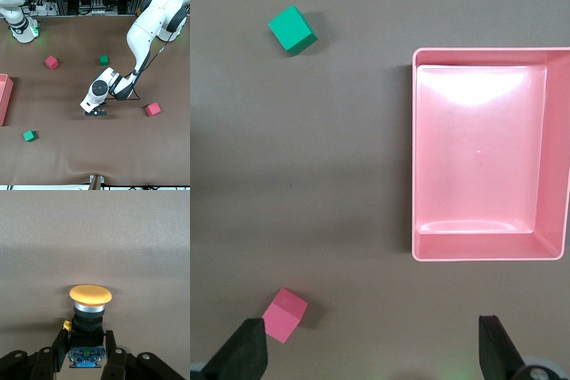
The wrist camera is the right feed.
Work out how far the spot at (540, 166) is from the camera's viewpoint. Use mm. About 625 millimeters.
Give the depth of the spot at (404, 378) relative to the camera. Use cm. 74.3 centimeters from the camera.
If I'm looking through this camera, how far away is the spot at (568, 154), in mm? 537 millimeters, roughly.
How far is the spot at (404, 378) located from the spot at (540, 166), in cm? Just about 50.5 centimeters.
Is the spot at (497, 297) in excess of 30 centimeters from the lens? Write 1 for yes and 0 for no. 1
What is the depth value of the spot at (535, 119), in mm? It's about 610 millimeters away.
